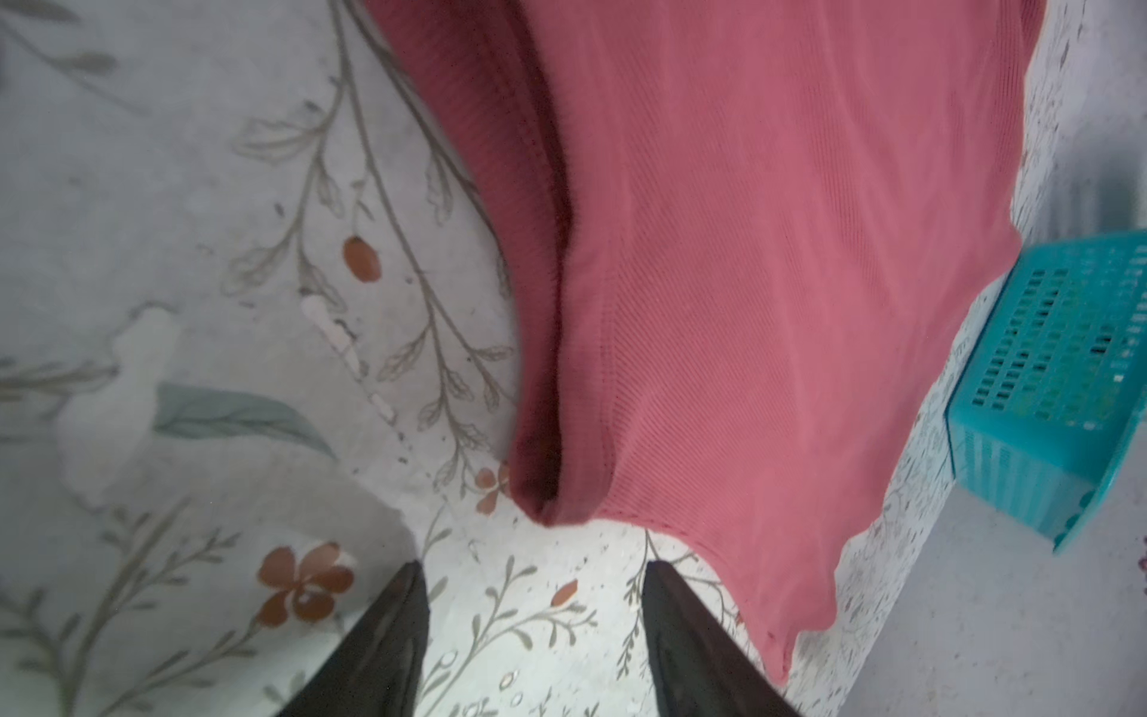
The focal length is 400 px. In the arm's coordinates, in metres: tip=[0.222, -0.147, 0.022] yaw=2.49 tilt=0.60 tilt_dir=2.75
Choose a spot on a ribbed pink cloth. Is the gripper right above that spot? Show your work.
Ribbed pink cloth: at (742, 170)
Where the gripper would land: (496, 532)
Offset right in the image ≈ 0.084 m
Offset up in the image ≈ 0.089 m
Image right, in the arm's axes = (cos(yaw), sin(yaw)) = (cos(2.49), sin(2.49)) = (-0.795, 0.606)
Image up, in the arm's axes = (-sin(yaw), cos(yaw)) = (-0.606, -0.795)
Move = offset right × image right + offset up × image up = 0.084 × (-0.795, 0.606) + 0.089 × (-0.606, -0.795) = (-0.121, -0.020) m
Goal = tip + move = (0.222, -0.147) + (-0.121, -0.020) = (0.101, -0.167) m
Distance to move = √((-0.121)² + (-0.020)²) = 0.123 m
Lined up (within 0.02 m)? 0.123 ≥ 0.02, so no
